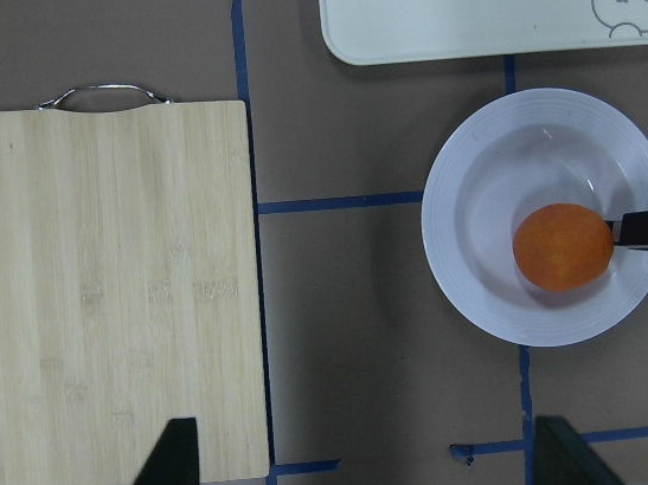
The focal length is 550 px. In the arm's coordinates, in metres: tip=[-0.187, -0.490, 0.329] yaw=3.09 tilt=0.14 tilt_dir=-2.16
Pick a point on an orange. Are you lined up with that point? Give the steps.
Orange: pixel (564, 241)
Going straight down, the gripper lands at: (309, 301)
Error right in the image ≈ 0.200 m
Error up in the image ≈ 0.050 m
Image right, in the arm's axes = (cos(yaw), sin(yaw)) = (cos(3.09), sin(3.09)) = (-0.999, 0.052)
Image up, in the arm's axes = (-sin(yaw), cos(yaw)) = (-0.052, -0.999)
Move = error right * image right + error up * image up = 0.200 * (-0.999, 0.052) + 0.050 * (-0.052, -0.999) = (-0.202, -0.040) m
Goal = tip + move = (-0.187, -0.490) + (-0.202, -0.040) = (-0.389, -0.530) m
Length of the move = sqrt((-0.202)^2 + (-0.040)^2) = 0.206 m
Lined up (within 0.02 m)? 0.206 >= 0.02, so no
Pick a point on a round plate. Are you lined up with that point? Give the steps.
Round plate: pixel (537, 149)
Going straight down, the gripper lands at: (309, 301)
Error right in the image ≈ 0.204 m
Error up in the image ≈ 0.133 m
Image right, in the arm's axes = (cos(yaw), sin(yaw)) = (cos(3.09), sin(3.09)) = (-0.999, 0.052)
Image up, in the arm's axes = (-sin(yaw), cos(yaw)) = (-0.052, -0.999)
Move = error right * image right + error up * image up = 0.204 * (-0.999, 0.052) + 0.133 * (-0.052, -0.999) = (-0.211, -0.122) m
Goal = tip + move = (-0.187, -0.490) + (-0.211, -0.122) = (-0.398, -0.612) m
Length of the move = sqrt((-0.211)^2 + (-0.122)^2) = 0.244 m
Lined up (within 0.02 m)? 0.244 >= 0.02, so no
